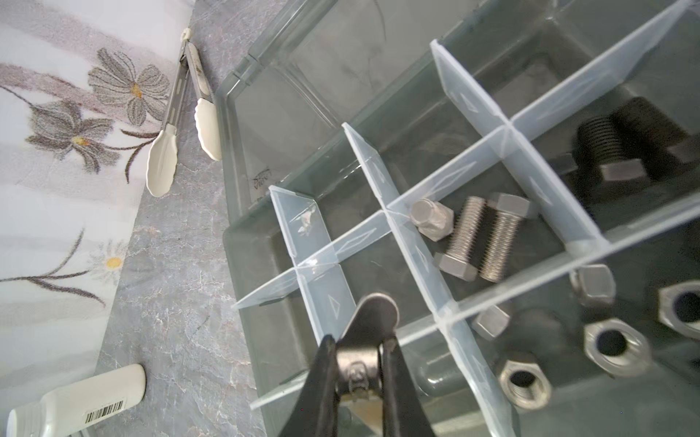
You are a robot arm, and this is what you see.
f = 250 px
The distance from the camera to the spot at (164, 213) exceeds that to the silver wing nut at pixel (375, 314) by 287mm.
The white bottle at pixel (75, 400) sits 287mm from the camera.
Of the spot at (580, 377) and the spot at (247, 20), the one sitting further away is the spot at (247, 20).
